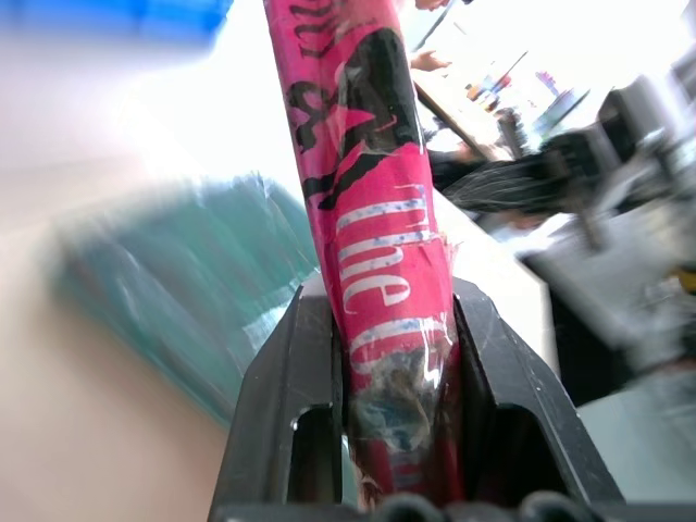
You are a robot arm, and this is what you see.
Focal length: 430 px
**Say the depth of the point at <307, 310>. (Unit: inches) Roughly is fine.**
3 inches.

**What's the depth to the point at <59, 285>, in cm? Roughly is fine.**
20 centimetres.

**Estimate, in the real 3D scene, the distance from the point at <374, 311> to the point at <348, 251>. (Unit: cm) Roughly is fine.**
1 centimetre.

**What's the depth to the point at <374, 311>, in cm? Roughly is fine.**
6 centimetres.

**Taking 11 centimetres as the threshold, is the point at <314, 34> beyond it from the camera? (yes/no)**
No.

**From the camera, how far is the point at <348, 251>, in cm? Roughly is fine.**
6 centimetres.

